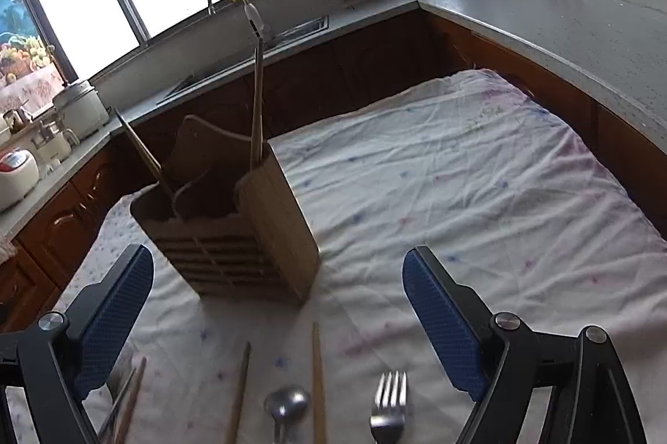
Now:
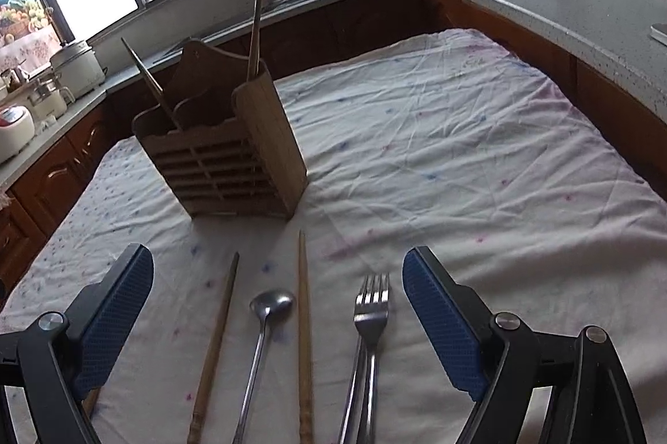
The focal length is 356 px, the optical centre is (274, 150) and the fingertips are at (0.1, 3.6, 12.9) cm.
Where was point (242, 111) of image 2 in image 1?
[247, 207]
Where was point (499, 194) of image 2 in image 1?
[523, 278]
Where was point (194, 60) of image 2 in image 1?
[192, 139]
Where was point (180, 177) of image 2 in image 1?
[185, 261]
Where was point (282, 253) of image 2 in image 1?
[295, 345]
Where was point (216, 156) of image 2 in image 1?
[221, 247]
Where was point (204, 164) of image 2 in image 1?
[209, 253]
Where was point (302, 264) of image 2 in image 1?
[317, 360]
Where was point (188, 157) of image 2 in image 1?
[191, 245]
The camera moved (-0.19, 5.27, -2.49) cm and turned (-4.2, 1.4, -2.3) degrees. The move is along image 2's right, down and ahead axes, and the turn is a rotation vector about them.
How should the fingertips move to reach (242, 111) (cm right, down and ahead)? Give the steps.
In image 1: (247, 207)
Lens distortion: small
Without the rotation = (247, 207) rotated by (4.2, -1.4, 2.3) degrees = (237, 179)
Parallax in y = 179 − 111 = 68 px
Pixels from centre = 179 − 150 = 29 px
Depth = (focal length × move down − pixels from centre × move ahead) ÷ parallax = (356 × 5.27 − 29 × (-2.49)) ÷ 68 = (1876.12 − (-72.21)) ÷ 68 = 1948.33 ÷ 68 = 28.7 cm
Right of the camera = (x − centre x) × depth ÷ focal length = (242 − 274) × 28.7 ÷ 356 = -2.6 cm
Down from the camera = (y − centre y) × depth ÷ focal length = (111 − 150) × 28.7 ÷ 356 = -3.1 cm
From the fingertips = (right, down, depth) − fingertips = (-2.6, -3.1, 28.7) − (0.1, 3.6, 12.9) = (-2.7, -6.7, 15.8) cm
Would closing now pinch that exact spot? no
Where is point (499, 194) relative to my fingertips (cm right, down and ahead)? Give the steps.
In image 1: (523, 278)
Lens distortion: too large to triangulate
Depth ≈ 23.9 cm
Right of the camera ≈ 17.8 cm
Down from the camera ≈ 3.5 cm
From the fingertips = (right, down, depth) − fingertips = (17.8, 3.5, 23.9) − (0.1, 3.6, 12.9) = (17.7, -0.1, 11.0) cm
Would closing now pinch that exact spot? no
